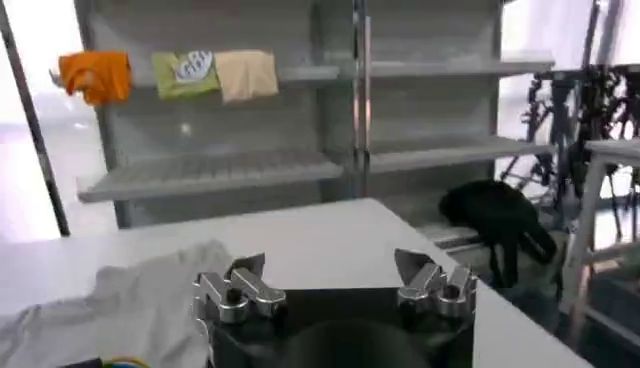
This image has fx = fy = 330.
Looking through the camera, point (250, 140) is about 59 in away.
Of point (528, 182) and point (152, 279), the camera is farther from point (528, 182).
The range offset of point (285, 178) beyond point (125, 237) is 25 in.
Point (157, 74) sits 40 in from the camera.
